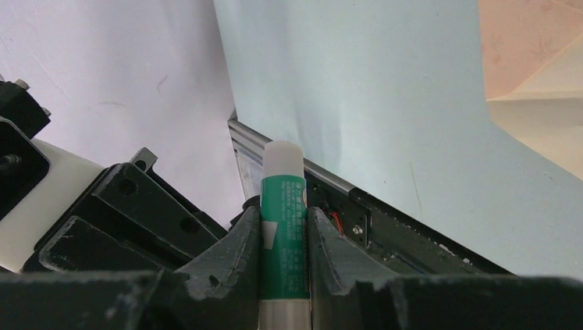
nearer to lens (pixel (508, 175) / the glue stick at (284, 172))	the glue stick at (284, 172)
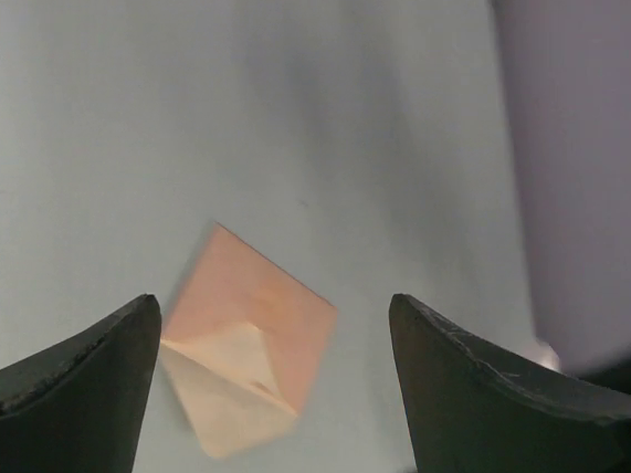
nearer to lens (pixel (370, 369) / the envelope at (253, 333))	the envelope at (253, 333)
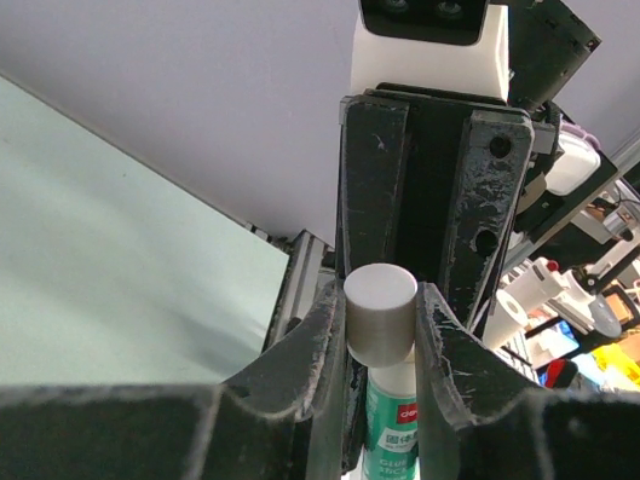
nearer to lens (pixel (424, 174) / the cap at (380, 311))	the cap at (380, 311)
